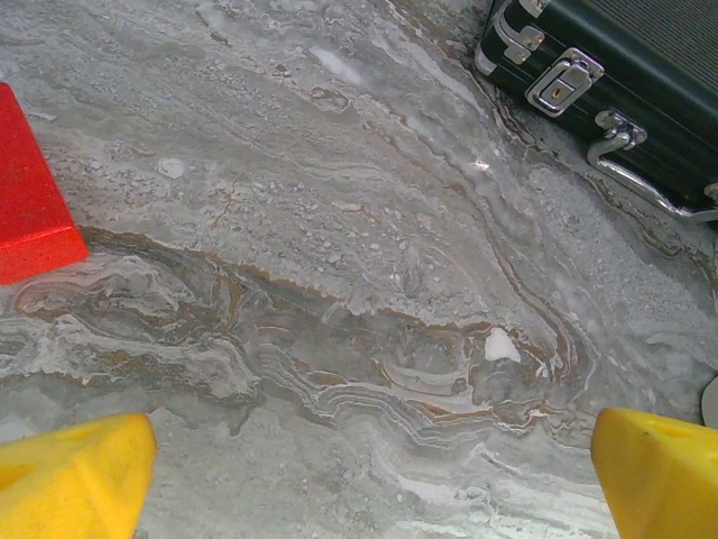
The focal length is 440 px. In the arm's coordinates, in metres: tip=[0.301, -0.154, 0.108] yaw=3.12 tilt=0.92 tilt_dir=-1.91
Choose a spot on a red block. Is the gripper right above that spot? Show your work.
Red block: at (40, 240)
Spot straight below the gripper: (280, 447)
Offset right in the image ≈ -0.089 m
Offset up in the image ≈ 0.060 m
Image right, in the arm's axes = (cos(yaw), sin(yaw)) = (cos(3.12), sin(3.12)) = (-1.000, 0.022)
Image up, in the arm's axes = (-sin(yaw), cos(yaw)) = (-0.022, -1.000)
Move = offset right × image right + offset up × image up = -0.089 × (-1.000, 0.022) + 0.060 × (-0.022, -1.000) = (0.088, -0.062) m
Goal = tip + move = (0.301, -0.154) + (0.088, -0.062) = (0.389, -0.216) m
Length of the move = √(0.088² + (-0.062)²) = 0.108 m
Lined up (within 0.02 m)? 0.108 ≥ 0.02, so no
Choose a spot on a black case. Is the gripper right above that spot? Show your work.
Black case: at (634, 61)
Spot straight below the gripper: (280, 447)
Offset right in the image ≈ 0.167 m
Offset up in the image ≈ 0.202 m
Image right, in the arm's axes = (cos(yaw), sin(yaw)) = (cos(3.12), sin(3.12)) = (-1.000, 0.022)
Image up, in the arm's axes = (-sin(yaw), cos(yaw)) = (-0.022, -1.000)
Move = offset right × image right + offset up × image up = 0.167 × (-1.000, 0.022) + 0.202 × (-0.022, -1.000) = (-0.171, -0.198) m
Goal = tip + move = (0.301, -0.154) + (-0.171, -0.198) = (0.130, -0.352) m
Length of the move = √((-0.171)² + (-0.198)²) = 0.262 m
Lined up (within 0.02 m)? 0.262 ≥ 0.02, so no
